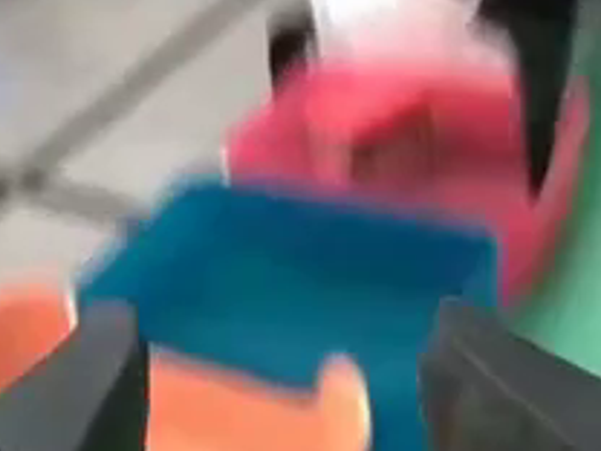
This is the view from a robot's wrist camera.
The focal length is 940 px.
Distance of the surface at (206, 224) from the lens? In mm, please. Just the number.
555
Distance of the surface at (180, 385) from the lens? In mm, please. Just the number.
434
Distance of the surface at (232, 73) from the lens? In mm, please. Just the number.
2765
Distance of the surface at (241, 270) from the lens? In mm, please. Just the number.
572
Distance of the surface at (166, 391) from the lens? In mm, please. Just the number.
443
Distance of the surface at (420, 203) from the lens? In mm, please. Just the number.
554
How far does the surface at (466, 154) lie from the point of view of this shot? In mm, please. Just the number.
565
